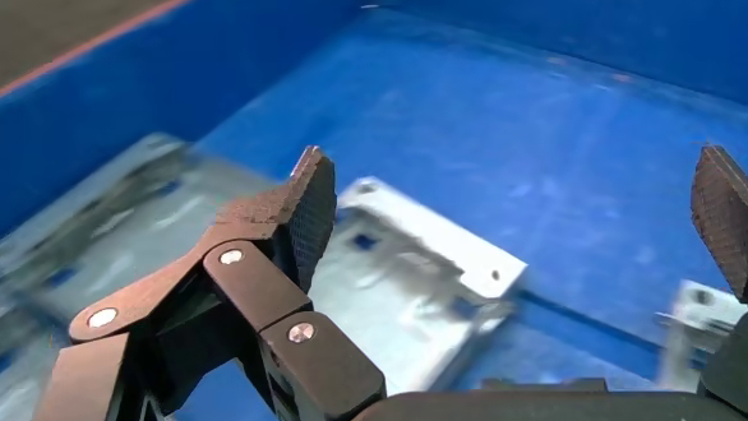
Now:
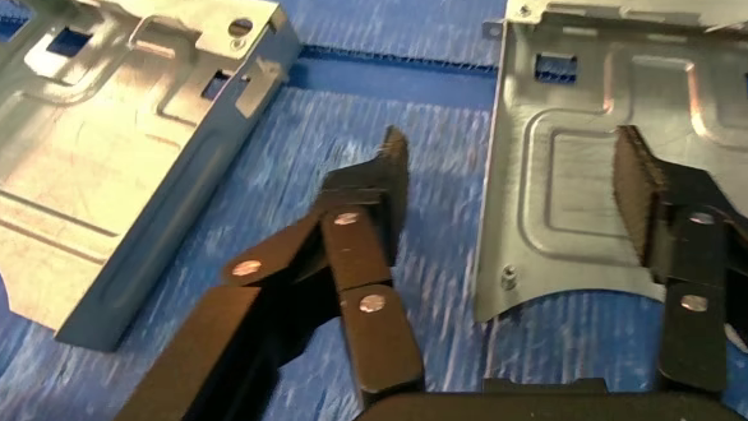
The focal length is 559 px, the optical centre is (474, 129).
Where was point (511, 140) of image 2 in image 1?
hidden
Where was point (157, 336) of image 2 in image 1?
out of view
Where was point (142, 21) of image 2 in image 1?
[430, 251]
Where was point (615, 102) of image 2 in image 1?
out of view
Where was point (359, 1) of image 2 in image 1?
[563, 264]
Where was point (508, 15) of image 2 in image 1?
[677, 316]
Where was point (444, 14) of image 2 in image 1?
[624, 291]
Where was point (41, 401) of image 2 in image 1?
out of view
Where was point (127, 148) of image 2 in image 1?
[394, 333]
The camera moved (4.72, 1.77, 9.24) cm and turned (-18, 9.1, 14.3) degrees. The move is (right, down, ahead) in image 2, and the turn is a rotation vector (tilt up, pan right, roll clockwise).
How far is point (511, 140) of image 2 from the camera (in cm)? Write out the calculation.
In image 1: hidden, so can't triangulate
Depth by eye ~ 17.5 cm
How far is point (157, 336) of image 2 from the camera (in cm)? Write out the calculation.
In image 1: out of view, so can't triangulate
Depth by eye ~ 14.7 cm
